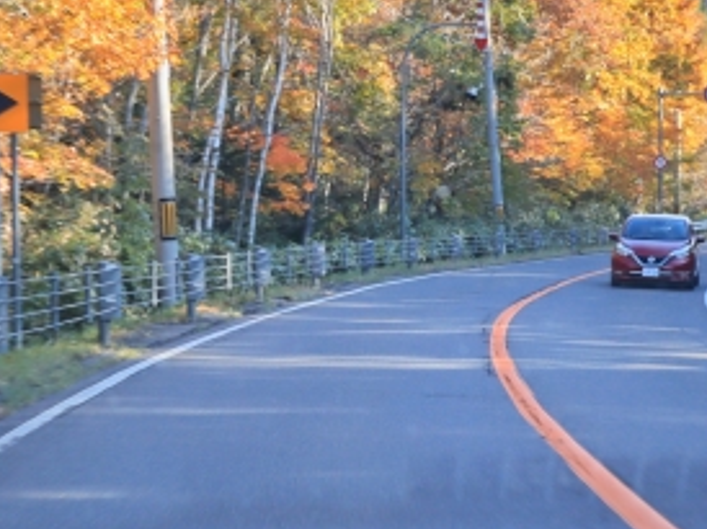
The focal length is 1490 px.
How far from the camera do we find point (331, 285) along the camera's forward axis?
110 ft

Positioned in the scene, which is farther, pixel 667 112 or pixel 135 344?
pixel 667 112

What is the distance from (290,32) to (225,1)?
385 centimetres

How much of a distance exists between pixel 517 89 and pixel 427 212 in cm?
587

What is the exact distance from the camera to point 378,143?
163 feet

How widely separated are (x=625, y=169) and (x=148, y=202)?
36478 mm

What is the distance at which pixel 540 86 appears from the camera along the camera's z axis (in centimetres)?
5589

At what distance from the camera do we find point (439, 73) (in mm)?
51246

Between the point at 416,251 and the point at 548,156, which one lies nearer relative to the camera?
the point at 416,251

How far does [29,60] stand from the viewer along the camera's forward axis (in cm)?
2233

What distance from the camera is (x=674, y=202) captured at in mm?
70075

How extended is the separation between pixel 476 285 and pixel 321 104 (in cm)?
771

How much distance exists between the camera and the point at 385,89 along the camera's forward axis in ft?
158

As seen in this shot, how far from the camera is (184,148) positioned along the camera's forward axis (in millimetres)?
37498

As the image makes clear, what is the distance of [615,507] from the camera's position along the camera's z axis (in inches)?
315

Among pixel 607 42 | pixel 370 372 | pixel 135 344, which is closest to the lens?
pixel 370 372

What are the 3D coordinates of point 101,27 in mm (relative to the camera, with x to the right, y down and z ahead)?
(-3771, -3553, 22022)

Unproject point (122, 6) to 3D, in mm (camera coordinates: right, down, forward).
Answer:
(-3445, -3842, 21887)

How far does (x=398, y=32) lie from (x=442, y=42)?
2.50m

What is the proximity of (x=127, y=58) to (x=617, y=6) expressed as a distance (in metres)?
41.0

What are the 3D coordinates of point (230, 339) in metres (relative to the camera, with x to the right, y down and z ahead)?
(-1.62, 0.98, 19.79)

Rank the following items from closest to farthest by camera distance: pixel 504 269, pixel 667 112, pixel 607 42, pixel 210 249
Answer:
pixel 210 249, pixel 504 269, pixel 607 42, pixel 667 112

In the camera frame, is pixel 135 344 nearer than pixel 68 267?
Yes
